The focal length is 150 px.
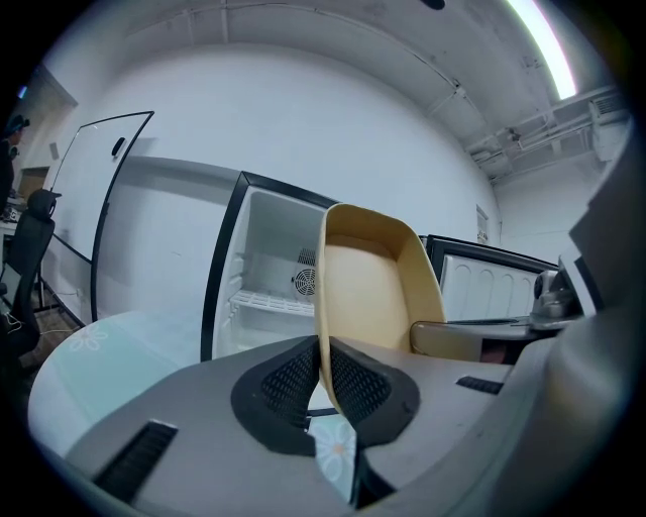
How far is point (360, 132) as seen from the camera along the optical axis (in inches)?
33.92

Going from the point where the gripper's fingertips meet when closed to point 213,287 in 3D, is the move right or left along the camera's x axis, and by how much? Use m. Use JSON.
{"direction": "left", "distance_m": 0.176}

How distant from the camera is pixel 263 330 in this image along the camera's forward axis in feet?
1.371

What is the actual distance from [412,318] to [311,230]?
291mm

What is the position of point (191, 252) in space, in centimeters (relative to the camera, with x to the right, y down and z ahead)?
(-74.8, -3.1, 70.3)

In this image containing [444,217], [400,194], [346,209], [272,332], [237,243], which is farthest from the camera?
[444,217]

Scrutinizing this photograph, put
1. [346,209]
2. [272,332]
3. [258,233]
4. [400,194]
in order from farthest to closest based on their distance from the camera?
[400,194]
[272,332]
[258,233]
[346,209]

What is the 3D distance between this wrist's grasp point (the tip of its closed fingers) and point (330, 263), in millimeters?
62

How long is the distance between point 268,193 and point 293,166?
64.3 cm

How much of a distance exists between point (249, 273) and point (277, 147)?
2.371 feet

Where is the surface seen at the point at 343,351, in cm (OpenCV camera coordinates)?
(1.2, 5.4, 8.0)

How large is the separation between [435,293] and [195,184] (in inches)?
45.72

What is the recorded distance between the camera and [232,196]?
21.0cm

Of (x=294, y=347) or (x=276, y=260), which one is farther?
(x=276, y=260)

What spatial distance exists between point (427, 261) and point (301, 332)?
0.429 m

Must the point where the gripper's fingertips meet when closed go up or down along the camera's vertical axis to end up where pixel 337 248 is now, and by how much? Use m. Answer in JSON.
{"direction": "up", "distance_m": 0.063}

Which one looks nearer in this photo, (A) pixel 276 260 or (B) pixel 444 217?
(A) pixel 276 260

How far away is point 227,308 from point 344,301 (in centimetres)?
21.9

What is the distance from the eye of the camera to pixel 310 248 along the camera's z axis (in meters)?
0.460

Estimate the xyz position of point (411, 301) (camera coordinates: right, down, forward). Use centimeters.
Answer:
(9.3, 4.6, 14.5)

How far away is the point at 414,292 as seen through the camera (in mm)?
145

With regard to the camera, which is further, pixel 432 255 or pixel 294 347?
pixel 432 255

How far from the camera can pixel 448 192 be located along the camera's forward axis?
1098mm

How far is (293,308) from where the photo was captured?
297mm

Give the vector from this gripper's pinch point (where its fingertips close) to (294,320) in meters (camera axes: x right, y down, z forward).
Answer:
(-0.099, 0.139, 0.337)

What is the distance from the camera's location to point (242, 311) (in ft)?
1.279

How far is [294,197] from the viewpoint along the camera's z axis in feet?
0.787
